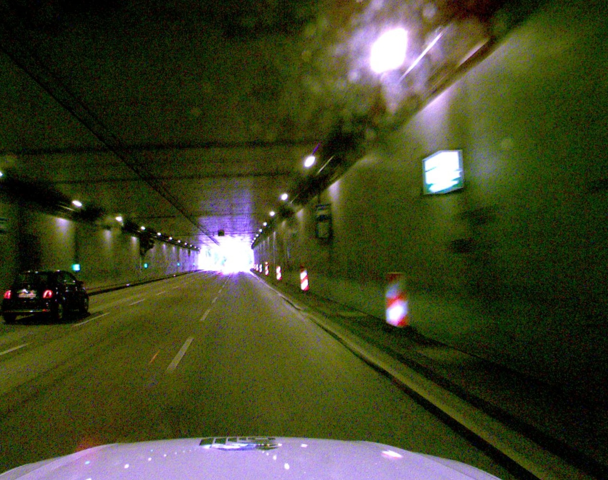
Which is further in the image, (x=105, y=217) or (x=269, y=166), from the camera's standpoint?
(x=105, y=217)

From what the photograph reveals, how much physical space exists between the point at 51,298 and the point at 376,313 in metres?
8.40

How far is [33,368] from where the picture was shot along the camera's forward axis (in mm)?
6471

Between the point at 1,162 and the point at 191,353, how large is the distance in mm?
10811

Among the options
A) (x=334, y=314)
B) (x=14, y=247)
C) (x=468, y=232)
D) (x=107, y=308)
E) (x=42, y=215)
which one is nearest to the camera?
(x=468, y=232)

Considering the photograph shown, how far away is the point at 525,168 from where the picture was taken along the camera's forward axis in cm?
601

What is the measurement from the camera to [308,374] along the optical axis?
6529 mm

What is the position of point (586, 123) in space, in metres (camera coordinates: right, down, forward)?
(2.65, -1.09, 5.03)

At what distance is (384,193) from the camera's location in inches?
439

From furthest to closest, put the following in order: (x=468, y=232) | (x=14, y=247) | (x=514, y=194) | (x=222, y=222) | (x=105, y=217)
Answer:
(x=222, y=222) → (x=105, y=217) → (x=14, y=247) → (x=468, y=232) → (x=514, y=194)

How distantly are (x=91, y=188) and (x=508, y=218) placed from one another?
1806 cm

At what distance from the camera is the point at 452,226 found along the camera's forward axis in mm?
7855

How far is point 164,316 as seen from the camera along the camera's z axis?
13603 mm

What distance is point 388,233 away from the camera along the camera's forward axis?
35.9ft

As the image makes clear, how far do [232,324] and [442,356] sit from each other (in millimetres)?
6067

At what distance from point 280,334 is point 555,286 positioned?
5693 millimetres

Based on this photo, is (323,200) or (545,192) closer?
(545,192)

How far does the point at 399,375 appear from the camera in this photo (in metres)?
6.53

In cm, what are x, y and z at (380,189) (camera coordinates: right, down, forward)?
(169, -115, 1138)

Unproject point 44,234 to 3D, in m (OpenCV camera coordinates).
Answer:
(-12.30, -0.30, 20.40)

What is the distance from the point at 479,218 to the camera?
7.03 m

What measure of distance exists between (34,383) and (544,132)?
6.88 meters

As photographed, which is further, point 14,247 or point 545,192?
point 14,247
